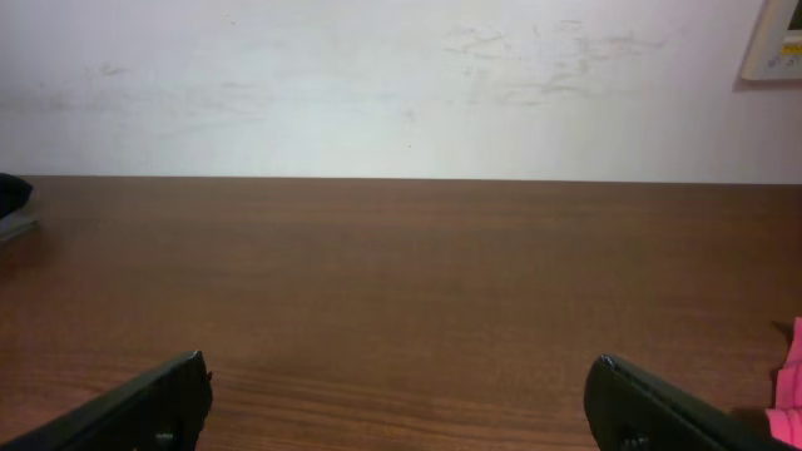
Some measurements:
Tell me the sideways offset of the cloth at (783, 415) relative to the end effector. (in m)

0.232 to the right

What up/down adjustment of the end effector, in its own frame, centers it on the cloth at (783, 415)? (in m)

0.135 down

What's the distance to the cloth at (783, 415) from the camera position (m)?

0.243

